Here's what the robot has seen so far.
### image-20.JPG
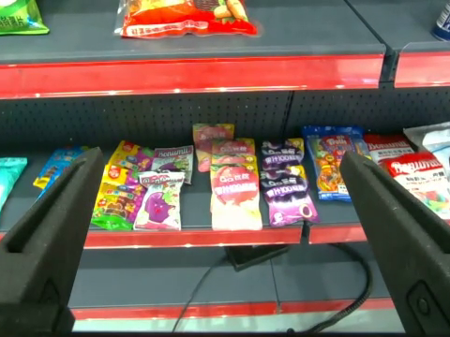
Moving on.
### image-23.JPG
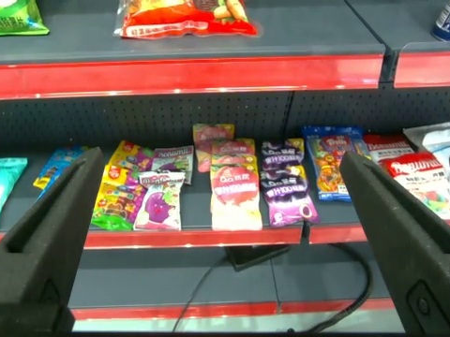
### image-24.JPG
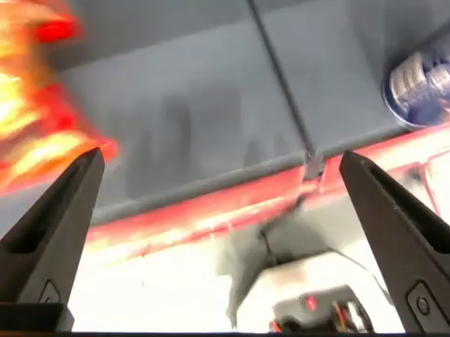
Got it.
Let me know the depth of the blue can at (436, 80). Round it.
Approx. 0.23 m
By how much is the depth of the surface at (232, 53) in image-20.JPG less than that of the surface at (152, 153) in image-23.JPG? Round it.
0.44 m
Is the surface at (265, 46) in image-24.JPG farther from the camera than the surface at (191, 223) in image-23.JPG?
No
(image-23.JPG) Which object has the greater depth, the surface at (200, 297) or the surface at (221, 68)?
The surface at (200, 297)
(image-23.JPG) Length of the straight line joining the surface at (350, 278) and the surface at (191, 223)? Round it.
Approx. 0.65 m
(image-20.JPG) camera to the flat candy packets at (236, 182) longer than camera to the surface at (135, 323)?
No
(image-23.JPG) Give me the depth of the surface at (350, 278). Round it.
Approx. 1.05 m
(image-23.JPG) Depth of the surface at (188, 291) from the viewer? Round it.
Approx. 0.97 m
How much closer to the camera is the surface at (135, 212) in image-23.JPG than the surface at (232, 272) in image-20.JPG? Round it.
0.33 m
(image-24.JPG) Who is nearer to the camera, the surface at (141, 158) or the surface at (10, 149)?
The surface at (10, 149)
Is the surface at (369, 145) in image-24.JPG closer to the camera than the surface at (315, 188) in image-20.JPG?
Yes
